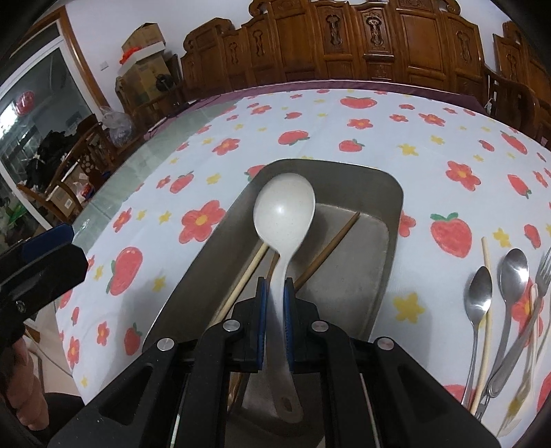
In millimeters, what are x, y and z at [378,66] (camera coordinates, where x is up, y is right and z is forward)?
(835, 526, 723)

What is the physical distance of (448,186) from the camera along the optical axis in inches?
7.09

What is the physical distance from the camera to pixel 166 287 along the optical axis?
0.669ft

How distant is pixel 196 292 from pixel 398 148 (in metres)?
0.295

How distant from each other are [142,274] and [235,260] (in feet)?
0.472

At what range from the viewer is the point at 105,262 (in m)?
0.270

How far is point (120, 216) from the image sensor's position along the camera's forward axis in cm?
34.5

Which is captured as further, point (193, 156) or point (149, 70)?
point (149, 70)

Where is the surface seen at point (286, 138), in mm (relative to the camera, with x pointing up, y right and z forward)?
(154, 20, 324)

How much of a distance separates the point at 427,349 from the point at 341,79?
120.1 cm

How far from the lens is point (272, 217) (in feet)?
0.539

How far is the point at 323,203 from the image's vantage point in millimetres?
206

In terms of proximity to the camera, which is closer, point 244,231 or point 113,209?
point 244,231

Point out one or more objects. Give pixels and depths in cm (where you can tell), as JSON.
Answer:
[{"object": "fork", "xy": [546, 265]}, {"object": "white ladle", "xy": [284, 210], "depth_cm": 16.1}, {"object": "metal tray", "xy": [389, 196], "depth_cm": 14.8}, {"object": "loose chopstick", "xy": [488, 333]}]

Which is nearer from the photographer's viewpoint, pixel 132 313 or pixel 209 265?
pixel 209 265

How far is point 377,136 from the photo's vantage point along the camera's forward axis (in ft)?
0.880

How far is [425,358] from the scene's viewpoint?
101 mm

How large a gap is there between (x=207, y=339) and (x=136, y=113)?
5.782 feet
